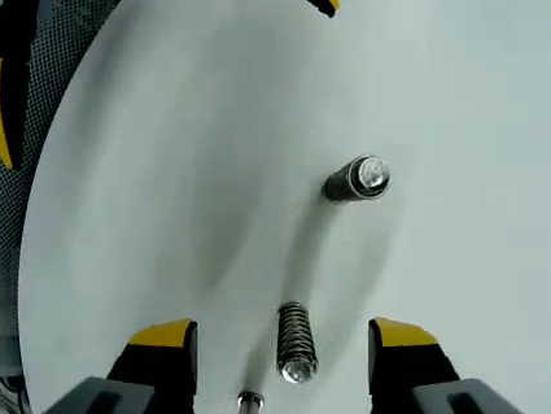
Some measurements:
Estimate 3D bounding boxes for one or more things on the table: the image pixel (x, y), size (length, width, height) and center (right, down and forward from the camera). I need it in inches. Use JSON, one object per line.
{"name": "metal cylinder", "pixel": [296, 354], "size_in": [0.6, 0.6, 2.3], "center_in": [0.3, 2.4, 4.7]}
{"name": "metal cylinder", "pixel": [366, 177], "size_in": [0.6, 0.6, 2.3], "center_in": [1.3, -0.4, 4.7]}

